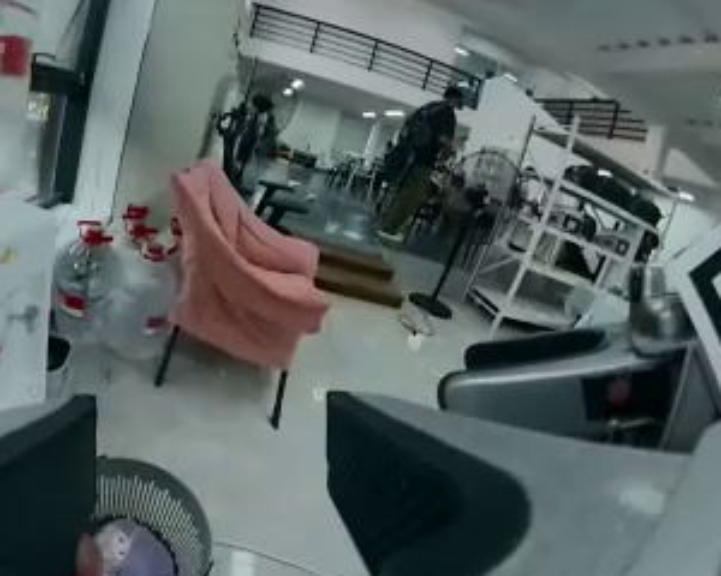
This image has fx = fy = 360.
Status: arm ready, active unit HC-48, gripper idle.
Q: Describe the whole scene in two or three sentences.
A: A pink chair with dark legs stands on a pale floor, next to several large clear bottles with red caps. Behind it are wooden steps, a standing fan, white metal shelving and a person in a dark top, with a railed upper level above. Dark gripper jaws and a mesh-like bin fill part of the foreground.
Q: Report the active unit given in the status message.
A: The active unit is HC-48.
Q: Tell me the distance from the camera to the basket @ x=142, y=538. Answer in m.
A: I'd estimate 0.74 m.
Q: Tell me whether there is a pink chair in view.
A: Yes, there is.
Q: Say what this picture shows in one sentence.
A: It shows a tilted view of a bright indoor workspace with a pink armchair, large plastic water bottles and a person in dark clothing in the background.
